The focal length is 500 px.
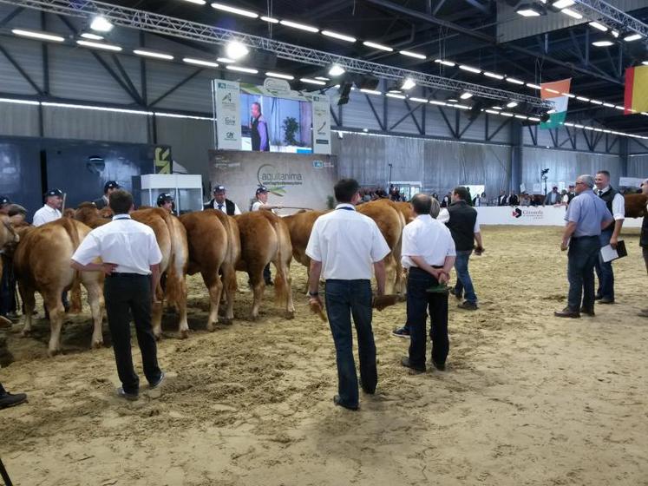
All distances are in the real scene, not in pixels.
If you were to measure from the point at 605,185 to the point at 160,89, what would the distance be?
19.1m

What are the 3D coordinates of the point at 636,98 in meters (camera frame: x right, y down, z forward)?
(10.08, -4.66, 15.98)

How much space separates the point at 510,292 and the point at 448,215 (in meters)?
2.17

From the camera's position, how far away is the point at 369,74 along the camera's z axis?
2031cm

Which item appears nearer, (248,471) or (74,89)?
(248,471)

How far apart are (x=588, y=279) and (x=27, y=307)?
281 inches

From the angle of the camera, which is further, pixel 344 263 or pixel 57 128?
pixel 57 128

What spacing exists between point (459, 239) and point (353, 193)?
3.51 m

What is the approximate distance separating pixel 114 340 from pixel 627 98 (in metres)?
17.7

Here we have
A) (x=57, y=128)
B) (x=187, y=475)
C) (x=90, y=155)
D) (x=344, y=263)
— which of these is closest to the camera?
(x=187, y=475)

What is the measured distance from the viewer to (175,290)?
19.3 ft

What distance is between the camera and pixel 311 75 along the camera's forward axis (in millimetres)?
22859

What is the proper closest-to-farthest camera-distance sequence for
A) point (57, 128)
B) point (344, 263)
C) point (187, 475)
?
point (187, 475), point (344, 263), point (57, 128)

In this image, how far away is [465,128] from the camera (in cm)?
3356

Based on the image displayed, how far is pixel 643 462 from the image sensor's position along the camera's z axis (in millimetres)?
2982

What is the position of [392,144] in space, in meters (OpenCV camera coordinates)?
(4.16, -5.97, 30.02)

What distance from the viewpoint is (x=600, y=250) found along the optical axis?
7062 mm

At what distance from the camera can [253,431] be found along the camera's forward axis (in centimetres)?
349

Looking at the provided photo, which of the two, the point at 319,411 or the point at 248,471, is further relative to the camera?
the point at 319,411

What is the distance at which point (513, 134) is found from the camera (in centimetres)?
3728

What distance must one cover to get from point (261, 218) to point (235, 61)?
37.7 ft

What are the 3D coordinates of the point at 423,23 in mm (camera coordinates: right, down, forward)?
(3848, -8449, 19094)

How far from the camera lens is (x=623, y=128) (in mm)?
44125
